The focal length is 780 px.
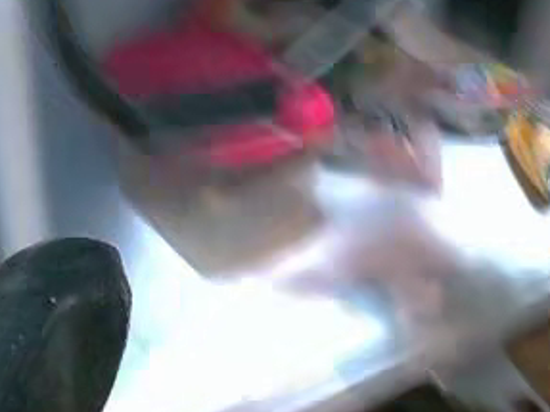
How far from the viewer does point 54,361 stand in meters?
0.07

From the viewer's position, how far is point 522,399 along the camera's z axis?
33.7 cm

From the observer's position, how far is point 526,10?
0.17 metres

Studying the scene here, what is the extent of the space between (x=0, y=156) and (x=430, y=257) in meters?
0.21

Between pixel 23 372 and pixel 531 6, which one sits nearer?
pixel 23 372

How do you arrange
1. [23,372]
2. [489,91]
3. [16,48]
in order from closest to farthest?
[23,372], [16,48], [489,91]

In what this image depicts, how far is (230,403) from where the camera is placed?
0.873 feet

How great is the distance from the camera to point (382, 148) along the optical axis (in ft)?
1.29

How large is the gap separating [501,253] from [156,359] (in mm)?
162

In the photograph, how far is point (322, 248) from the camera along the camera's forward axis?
1.094ft

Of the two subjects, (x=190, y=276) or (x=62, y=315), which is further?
(x=190, y=276)

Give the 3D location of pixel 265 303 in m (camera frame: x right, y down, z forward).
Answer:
(-0.004, 0.038, 0.304)

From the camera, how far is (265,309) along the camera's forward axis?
0.990 ft

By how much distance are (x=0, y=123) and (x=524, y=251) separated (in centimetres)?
25.3

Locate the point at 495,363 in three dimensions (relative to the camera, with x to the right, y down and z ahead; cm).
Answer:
(9.9, 7.1, 34.8)

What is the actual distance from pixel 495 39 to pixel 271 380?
148 mm

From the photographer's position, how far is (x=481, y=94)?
1.348 ft
